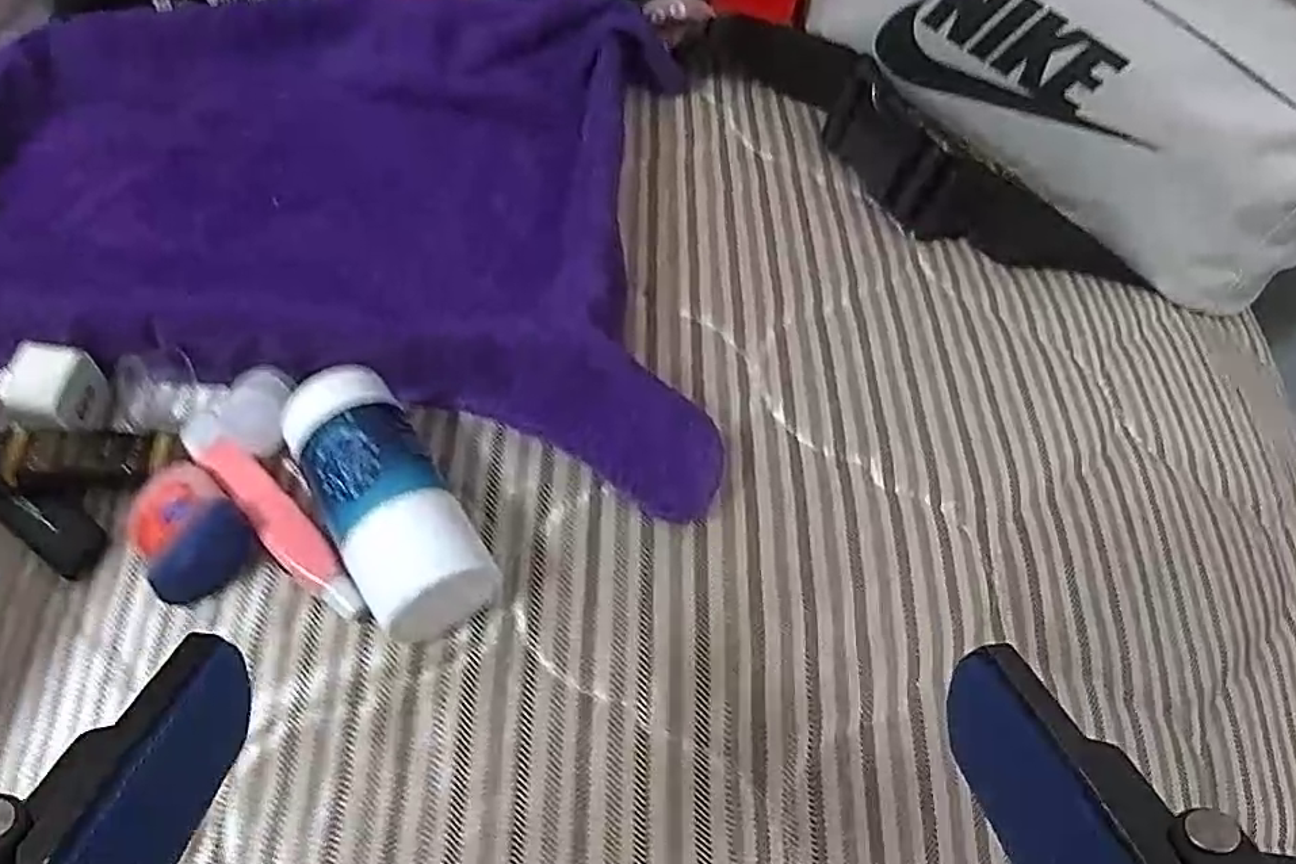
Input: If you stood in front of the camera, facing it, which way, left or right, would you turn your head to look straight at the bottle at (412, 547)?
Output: right
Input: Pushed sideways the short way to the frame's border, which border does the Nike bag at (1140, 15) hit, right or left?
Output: right
